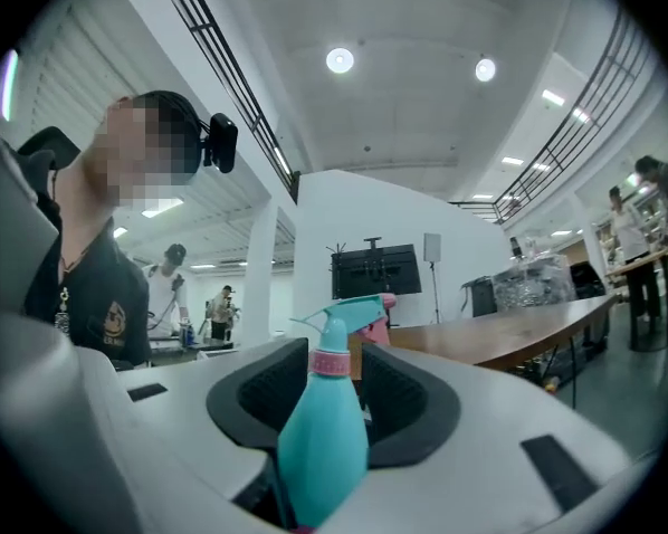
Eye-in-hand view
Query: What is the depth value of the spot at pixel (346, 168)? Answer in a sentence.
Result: The spot at pixel (346, 168) lies at roughly 4.57 metres from the camera.
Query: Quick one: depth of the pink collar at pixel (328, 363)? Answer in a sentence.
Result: From the viewpoint of this photo, the pink collar at pixel (328, 363) is 0.10 metres away.
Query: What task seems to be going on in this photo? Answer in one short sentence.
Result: A gripper seems to be picking up or holding a teal spray bottle.
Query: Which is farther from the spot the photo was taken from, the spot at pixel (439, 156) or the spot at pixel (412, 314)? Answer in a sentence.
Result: Of the two, the spot at pixel (439, 156) and the spot at pixel (412, 314), the farther is the spot at pixel (439, 156).
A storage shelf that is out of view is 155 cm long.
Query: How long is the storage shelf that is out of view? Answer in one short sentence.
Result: The storage shelf is 155 cm long.
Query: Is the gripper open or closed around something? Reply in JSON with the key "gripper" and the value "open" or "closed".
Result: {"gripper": "closed"}
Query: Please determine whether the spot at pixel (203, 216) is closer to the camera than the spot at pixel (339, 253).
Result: no
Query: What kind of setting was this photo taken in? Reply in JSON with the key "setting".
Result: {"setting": "large indoor workspace with a high white ceiling and railed upper level"}
